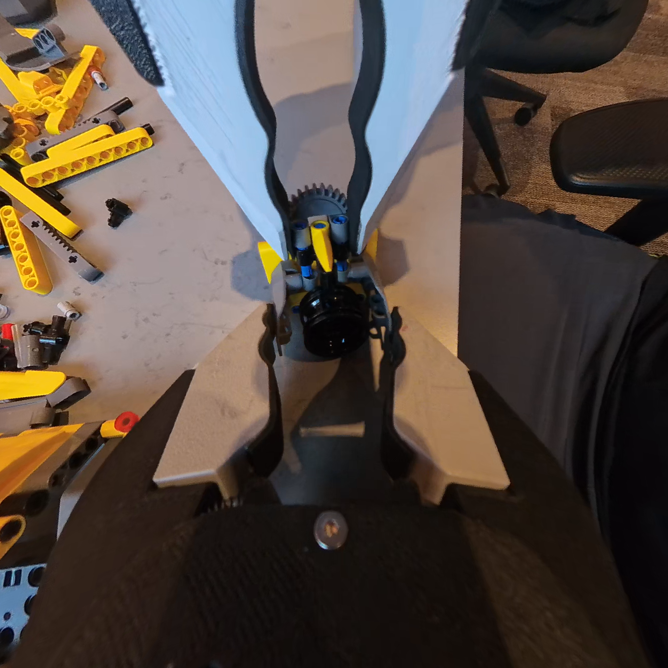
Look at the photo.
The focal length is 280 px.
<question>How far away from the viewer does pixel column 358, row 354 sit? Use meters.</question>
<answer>0.149 m</answer>
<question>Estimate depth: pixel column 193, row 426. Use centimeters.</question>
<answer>7.3 cm</answer>
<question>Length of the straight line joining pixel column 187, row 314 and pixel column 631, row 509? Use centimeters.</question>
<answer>30.5 cm</answer>
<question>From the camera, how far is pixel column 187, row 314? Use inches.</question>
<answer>6.0 in</answer>
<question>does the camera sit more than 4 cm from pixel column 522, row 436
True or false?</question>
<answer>true</answer>
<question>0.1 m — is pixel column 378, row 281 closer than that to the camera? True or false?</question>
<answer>false</answer>
